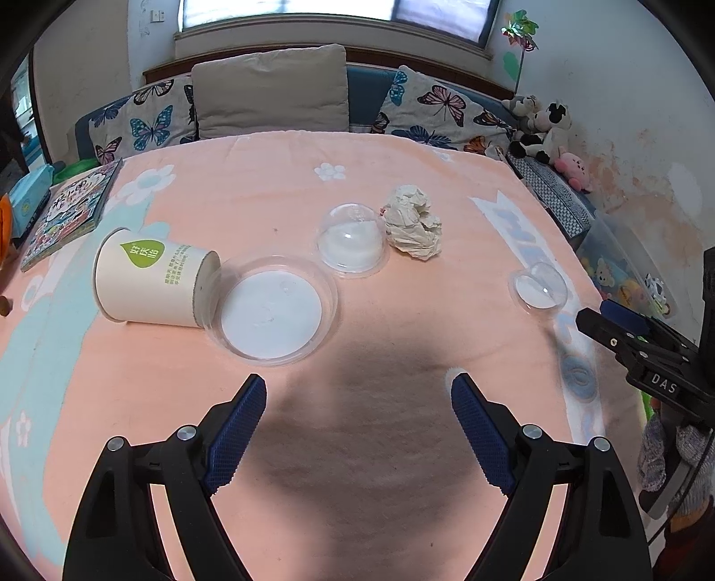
Tell me if the paper cup is beyond 0.08 metres from the camera. Answer yes or no. -> Yes
